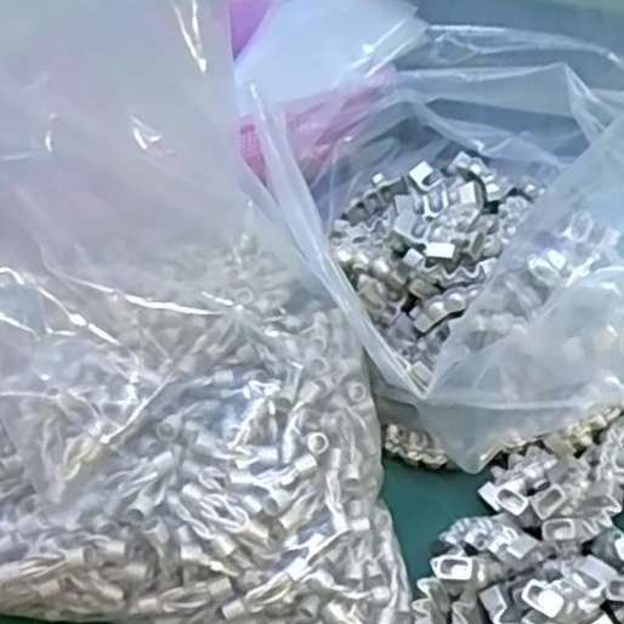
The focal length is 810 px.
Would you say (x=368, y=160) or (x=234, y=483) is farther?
(x=368, y=160)

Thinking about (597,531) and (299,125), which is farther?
(299,125)

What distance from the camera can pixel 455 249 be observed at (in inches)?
15.54

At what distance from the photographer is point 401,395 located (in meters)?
0.382

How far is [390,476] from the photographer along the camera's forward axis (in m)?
0.398

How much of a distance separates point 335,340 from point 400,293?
0.212ft

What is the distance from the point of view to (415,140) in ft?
1.841

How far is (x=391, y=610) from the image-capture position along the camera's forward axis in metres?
0.320

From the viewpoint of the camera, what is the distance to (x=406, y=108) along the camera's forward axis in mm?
544

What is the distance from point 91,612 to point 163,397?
8.7 centimetres

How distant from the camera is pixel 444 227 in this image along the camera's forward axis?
1.313ft

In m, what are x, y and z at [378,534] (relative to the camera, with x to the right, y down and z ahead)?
(0.028, 0.092, 0.334)

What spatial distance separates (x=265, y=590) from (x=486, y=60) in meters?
0.340

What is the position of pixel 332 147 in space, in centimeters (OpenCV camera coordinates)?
(1.3, -10.8, 53.4)

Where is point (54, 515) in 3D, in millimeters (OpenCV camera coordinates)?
(-99, 78, 319)

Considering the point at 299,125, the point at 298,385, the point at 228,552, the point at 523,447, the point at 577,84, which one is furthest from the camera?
the point at 299,125

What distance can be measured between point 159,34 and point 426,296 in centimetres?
17.9

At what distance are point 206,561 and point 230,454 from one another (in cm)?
4.0

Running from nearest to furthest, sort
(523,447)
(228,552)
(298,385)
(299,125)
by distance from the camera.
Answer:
(228,552) < (298,385) < (523,447) < (299,125)

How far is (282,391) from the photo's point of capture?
33.3 centimetres

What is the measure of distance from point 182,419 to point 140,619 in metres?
0.079

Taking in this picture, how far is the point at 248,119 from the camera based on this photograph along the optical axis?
19.92 inches

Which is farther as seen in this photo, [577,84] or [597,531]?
[577,84]
